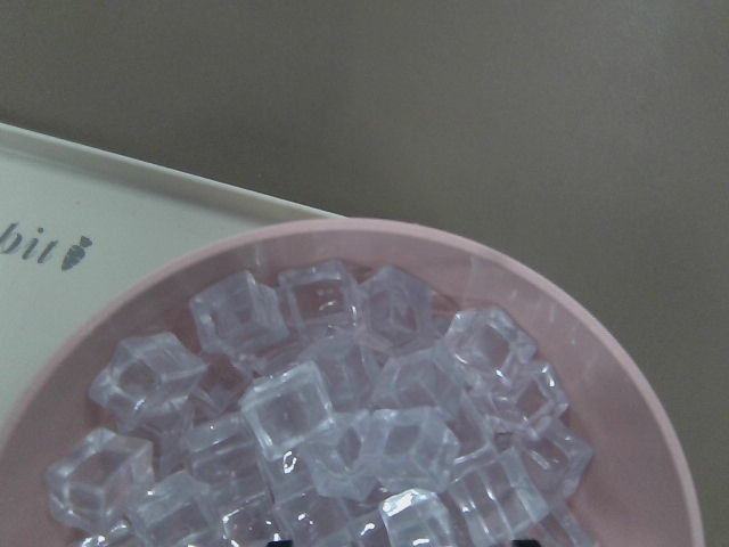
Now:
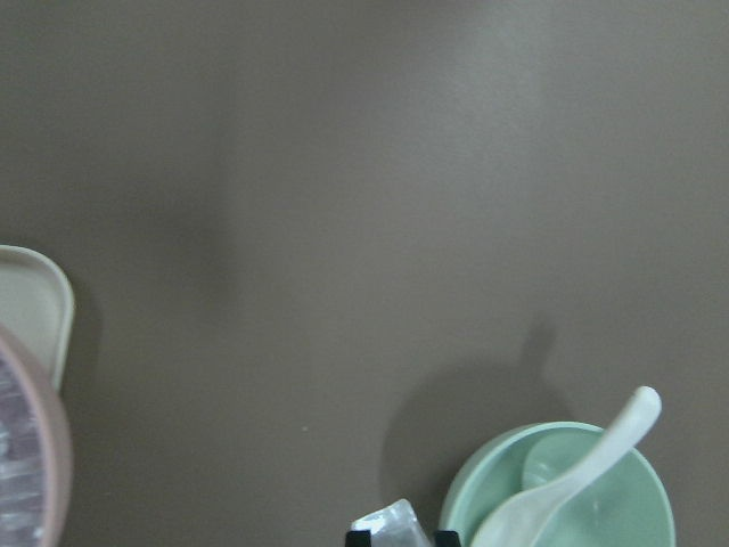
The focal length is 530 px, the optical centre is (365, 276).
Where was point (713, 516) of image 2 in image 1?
out of view
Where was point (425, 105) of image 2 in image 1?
out of view
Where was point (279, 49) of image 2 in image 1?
out of view
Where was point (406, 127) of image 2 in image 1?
out of view
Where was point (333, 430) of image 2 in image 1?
out of view
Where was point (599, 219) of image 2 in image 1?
out of view
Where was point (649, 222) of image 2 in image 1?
out of view
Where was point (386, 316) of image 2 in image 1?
out of view
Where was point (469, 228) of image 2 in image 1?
out of view
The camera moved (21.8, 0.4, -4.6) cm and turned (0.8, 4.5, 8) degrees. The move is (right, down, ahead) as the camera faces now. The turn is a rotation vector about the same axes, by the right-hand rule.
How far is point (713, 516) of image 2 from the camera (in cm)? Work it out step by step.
Match in image 1: out of view, so can't triangulate
Depth by eye ≈ 35.5 cm
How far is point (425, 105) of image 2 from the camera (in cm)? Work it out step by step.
Match in image 1: out of view, so can't triangulate
Depth by eye ≈ 34.7 cm
